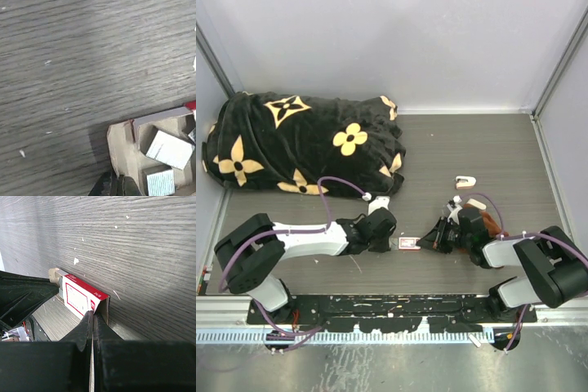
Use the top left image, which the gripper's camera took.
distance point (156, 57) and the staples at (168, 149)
0.038 metres.
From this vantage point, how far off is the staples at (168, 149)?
0.144 metres.
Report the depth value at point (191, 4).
0.140 metres.
